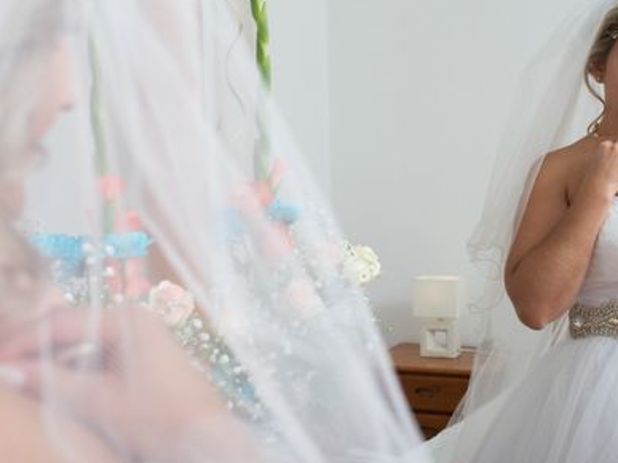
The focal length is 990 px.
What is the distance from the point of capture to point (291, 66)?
2.48 meters

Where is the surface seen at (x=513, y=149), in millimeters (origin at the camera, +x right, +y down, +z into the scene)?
(318, -128, 1524)

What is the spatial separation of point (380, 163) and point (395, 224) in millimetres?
159

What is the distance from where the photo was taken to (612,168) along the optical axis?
1.33 meters

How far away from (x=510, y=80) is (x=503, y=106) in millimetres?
61

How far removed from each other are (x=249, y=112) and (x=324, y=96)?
162 centimetres

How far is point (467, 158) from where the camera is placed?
229 cm

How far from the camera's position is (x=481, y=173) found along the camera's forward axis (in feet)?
7.52

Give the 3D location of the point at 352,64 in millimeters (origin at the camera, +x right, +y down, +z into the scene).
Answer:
(107, -413, 2435)

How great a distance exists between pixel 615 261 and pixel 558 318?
140 mm

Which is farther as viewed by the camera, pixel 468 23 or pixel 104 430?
pixel 468 23

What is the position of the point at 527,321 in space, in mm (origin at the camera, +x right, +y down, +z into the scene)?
(302, 125, 1366)

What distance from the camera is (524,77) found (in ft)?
5.08

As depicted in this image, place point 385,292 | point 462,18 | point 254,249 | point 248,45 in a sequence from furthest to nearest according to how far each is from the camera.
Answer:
point 385,292
point 462,18
point 248,45
point 254,249

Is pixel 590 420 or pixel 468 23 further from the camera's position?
pixel 468 23

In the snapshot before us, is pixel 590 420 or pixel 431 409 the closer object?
pixel 590 420

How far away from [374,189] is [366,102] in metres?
0.23

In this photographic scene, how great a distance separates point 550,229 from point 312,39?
3.99 feet

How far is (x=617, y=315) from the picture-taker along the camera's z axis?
4.40 ft

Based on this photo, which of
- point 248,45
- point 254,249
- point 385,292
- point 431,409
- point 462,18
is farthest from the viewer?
point 385,292

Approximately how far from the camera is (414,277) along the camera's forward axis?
2.55 meters

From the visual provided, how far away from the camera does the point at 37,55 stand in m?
0.54

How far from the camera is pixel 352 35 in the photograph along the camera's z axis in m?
2.42
